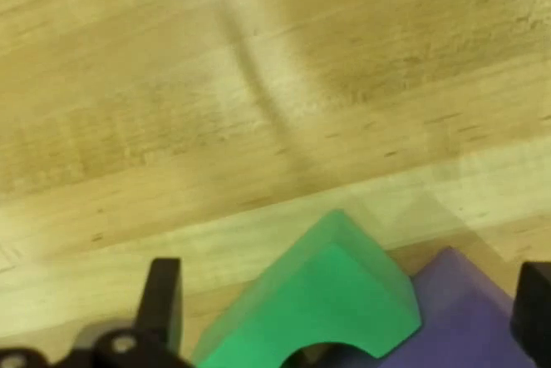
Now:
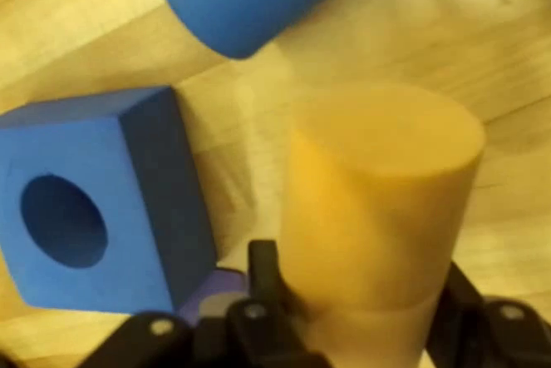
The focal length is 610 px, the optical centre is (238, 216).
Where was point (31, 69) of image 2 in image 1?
out of view
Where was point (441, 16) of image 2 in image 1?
out of view
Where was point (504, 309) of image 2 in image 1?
on the gripper
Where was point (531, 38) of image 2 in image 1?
out of view
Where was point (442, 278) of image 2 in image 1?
on the gripper
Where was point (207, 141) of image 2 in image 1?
out of view
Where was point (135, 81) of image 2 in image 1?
out of view
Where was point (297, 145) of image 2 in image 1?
out of view
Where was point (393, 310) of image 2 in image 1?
out of view
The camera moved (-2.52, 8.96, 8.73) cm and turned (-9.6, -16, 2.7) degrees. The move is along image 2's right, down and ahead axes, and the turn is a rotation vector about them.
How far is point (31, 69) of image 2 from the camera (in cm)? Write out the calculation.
Match in image 1: out of view, so can't triangulate
Depth by eye ~ 24.6 cm
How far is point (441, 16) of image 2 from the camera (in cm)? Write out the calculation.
Match in image 1: out of view, so can't triangulate
Depth by eye ~ 17.6 cm
